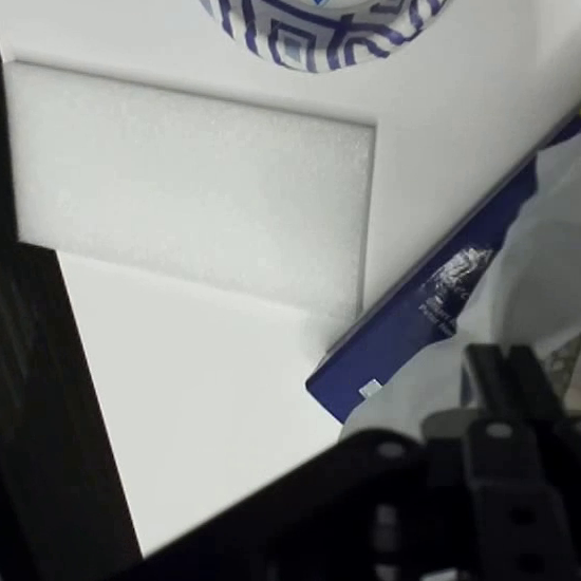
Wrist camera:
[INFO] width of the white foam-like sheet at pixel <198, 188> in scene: 11.5 cm.
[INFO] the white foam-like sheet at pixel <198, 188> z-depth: 46.2 cm.
